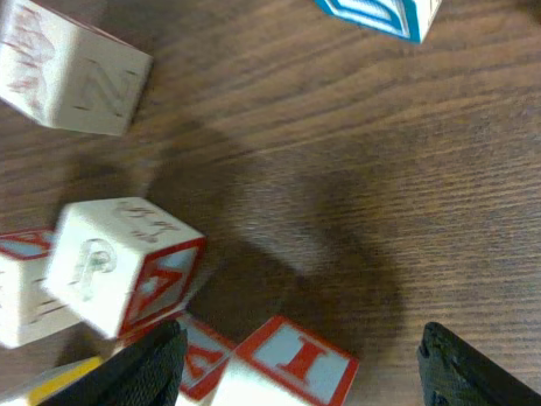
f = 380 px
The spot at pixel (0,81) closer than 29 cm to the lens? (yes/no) yes
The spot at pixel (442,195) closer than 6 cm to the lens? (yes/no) no
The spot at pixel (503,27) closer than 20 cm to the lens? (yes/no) yes
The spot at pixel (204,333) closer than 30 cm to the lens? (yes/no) yes
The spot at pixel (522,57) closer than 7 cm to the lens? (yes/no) no
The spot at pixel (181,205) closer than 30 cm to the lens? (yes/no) yes
